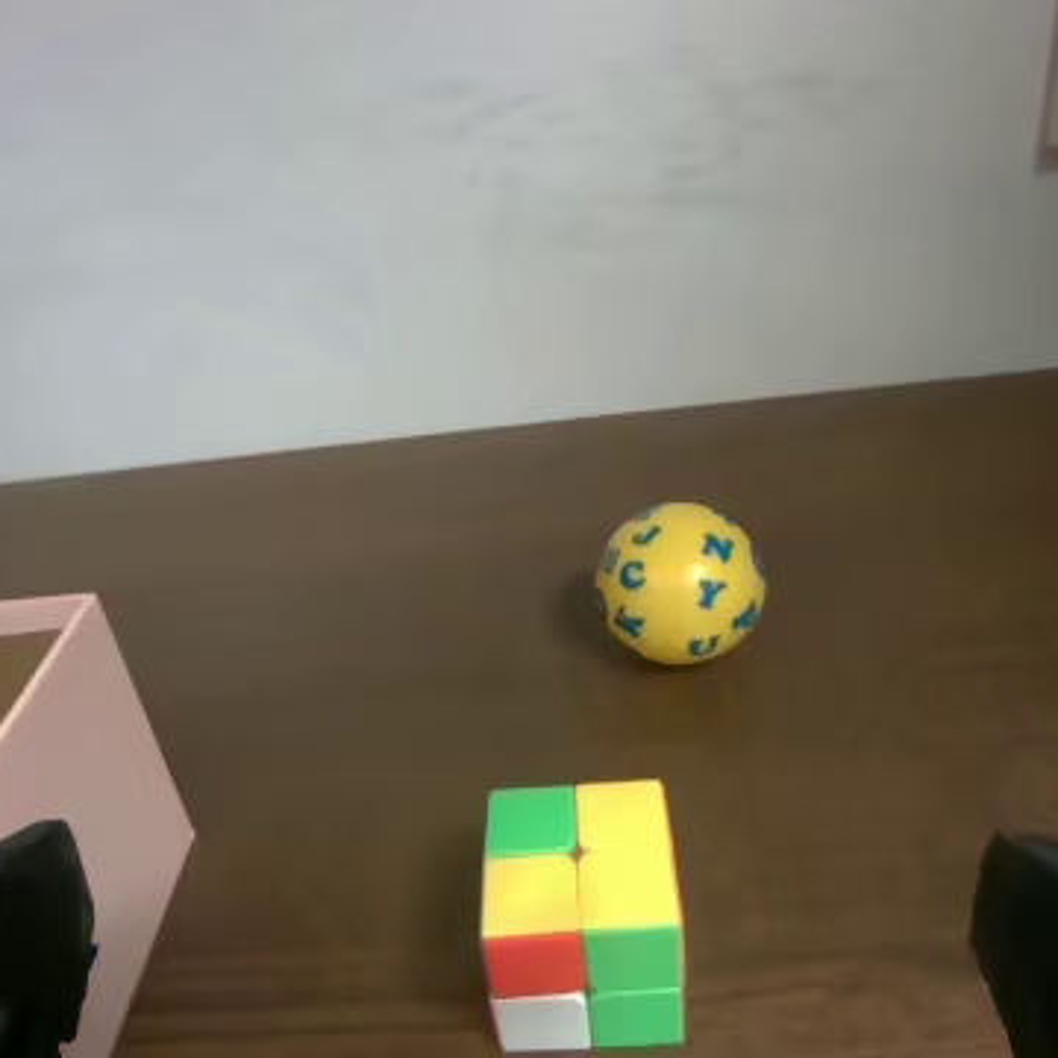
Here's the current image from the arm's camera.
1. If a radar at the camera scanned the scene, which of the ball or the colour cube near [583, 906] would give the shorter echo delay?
The colour cube
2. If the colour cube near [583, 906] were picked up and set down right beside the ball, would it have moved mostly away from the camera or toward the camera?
Away from the camera
